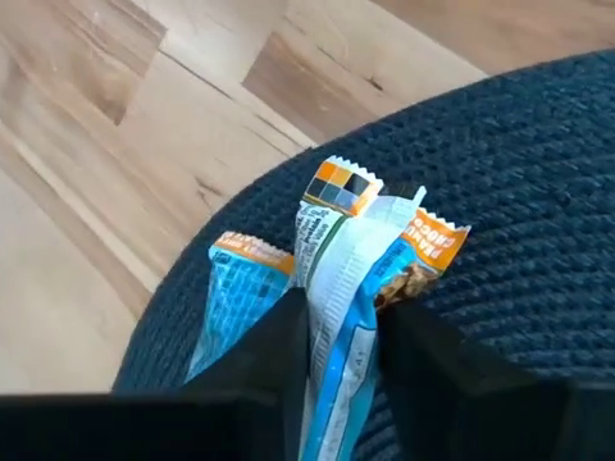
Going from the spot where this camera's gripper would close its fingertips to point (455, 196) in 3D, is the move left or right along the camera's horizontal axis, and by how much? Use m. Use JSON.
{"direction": "right", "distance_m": 0.033}

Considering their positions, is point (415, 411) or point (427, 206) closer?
point (415, 411)

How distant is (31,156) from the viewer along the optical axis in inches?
7.38

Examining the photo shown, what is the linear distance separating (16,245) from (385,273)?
188 millimetres

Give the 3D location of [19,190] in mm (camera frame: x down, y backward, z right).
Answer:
(-19, -192, -136)

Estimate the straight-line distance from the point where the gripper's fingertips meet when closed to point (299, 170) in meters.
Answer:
0.05

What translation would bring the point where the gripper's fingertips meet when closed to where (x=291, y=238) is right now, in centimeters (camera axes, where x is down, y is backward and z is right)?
(-1.6, -2.5, -1.4)

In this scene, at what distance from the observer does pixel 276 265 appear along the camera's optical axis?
0.13 meters

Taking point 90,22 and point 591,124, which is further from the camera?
point 90,22

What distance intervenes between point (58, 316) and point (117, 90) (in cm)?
10.6

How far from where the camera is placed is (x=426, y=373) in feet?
0.23

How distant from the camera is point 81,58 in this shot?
17.2 centimetres

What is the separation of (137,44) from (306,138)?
3.26 inches

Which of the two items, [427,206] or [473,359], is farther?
[427,206]

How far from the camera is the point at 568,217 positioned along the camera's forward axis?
10.7cm

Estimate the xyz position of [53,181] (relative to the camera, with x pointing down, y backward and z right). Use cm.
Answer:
(-2.2, -18.3, -11.4)

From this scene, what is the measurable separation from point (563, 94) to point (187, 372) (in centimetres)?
15.1

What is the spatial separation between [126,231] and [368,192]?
112 millimetres

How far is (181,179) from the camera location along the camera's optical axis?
157 mm

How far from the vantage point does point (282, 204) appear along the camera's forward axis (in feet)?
0.45

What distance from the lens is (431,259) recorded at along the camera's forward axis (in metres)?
0.10

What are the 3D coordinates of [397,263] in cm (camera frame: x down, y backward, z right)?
(0.7, -9.3, 2.0)

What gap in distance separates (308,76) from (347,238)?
0.07m

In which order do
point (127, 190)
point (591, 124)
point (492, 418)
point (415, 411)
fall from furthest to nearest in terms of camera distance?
point (127, 190), point (591, 124), point (415, 411), point (492, 418)

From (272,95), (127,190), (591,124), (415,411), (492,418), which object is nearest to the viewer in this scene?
(492,418)

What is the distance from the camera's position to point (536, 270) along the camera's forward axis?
0.11m

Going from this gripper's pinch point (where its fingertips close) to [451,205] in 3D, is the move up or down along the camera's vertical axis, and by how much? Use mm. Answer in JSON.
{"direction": "up", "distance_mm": 26}
